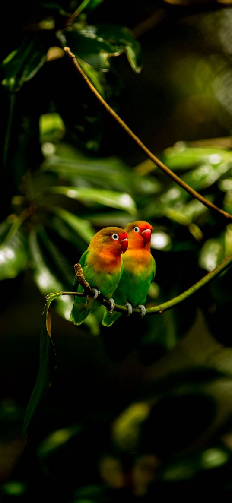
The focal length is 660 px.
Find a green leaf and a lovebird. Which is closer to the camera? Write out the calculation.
Green leaf: pixel (42, 366), depth ≈ 72.9 cm
Lovebird: pixel (134, 271), depth ≈ 80.4 cm
Comparison: 72.9 < 80.4
Answer: green leaf
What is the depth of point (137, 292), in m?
0.810
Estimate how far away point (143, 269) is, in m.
0.803
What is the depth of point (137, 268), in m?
0.801
